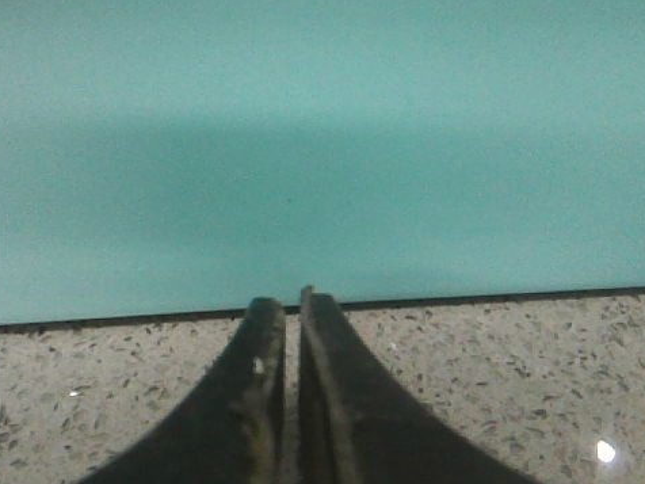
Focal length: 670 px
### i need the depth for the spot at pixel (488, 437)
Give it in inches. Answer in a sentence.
The camera is 5.9 in from the spot at pixel (488, 437).

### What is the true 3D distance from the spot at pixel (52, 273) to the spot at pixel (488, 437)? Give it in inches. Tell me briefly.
Roughly 3.9 in.

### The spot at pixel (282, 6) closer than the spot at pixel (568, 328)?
Yes

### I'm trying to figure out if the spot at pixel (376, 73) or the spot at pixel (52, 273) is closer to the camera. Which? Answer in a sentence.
The spot at pixel (376, 73) is nearer the lens.

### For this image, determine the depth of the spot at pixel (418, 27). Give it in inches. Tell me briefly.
4.4 in.

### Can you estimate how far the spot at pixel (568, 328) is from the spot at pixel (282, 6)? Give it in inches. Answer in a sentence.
I'd say 4.5 in.

